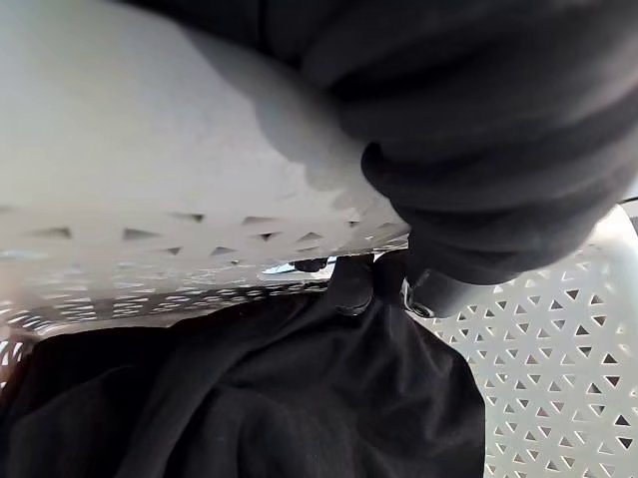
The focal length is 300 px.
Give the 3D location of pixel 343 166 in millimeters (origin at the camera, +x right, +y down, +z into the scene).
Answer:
(5, -15, 61)

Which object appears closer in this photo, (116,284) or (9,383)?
(116,284)

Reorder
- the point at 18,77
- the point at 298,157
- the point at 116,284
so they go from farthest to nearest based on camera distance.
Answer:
1. the point at 116,284
2. the point at 298,157
3. the point at 18,77

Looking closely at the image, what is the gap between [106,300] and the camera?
10.4cm

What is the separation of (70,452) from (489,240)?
14.9 centimetres

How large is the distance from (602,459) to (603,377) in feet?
0.140

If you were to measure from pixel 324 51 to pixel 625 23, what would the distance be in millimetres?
35

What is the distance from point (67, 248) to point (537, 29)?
3.39 inches

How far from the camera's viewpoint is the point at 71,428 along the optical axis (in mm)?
111

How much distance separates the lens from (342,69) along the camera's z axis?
44 millimetres

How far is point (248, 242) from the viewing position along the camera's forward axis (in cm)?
8.0

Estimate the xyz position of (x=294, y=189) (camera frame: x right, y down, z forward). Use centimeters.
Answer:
(-0.5, -1.0, 6.2)

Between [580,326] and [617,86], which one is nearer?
[617,86]

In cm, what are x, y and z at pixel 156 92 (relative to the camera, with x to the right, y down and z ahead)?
(-2.1, -1.9, 4.0)

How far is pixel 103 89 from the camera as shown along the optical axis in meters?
0.038

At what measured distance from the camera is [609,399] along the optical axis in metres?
0.143

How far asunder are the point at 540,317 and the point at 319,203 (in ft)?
0.532

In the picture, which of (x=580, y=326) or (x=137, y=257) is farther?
(x=580, y=326)

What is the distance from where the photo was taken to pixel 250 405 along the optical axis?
0.116 metres

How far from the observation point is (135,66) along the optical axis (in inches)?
1.48

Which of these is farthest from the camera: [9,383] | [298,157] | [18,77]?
[9,383]

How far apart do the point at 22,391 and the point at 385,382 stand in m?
0.156

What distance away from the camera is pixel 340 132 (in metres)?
0.055
